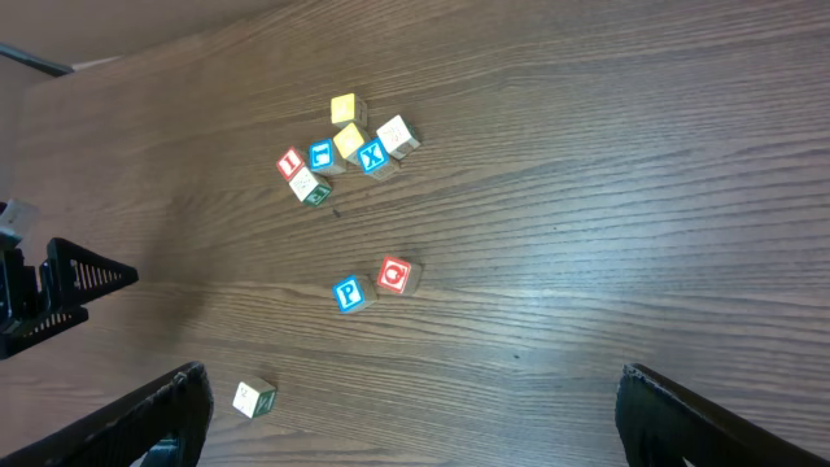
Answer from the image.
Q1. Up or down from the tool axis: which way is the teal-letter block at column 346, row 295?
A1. down

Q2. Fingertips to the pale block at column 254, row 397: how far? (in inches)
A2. 17.0 in

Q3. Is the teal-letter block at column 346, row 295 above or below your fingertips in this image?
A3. above

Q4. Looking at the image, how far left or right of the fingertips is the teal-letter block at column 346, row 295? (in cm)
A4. 6.8 cm to the left

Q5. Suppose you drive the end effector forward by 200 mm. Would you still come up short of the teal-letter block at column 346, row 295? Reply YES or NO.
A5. YES

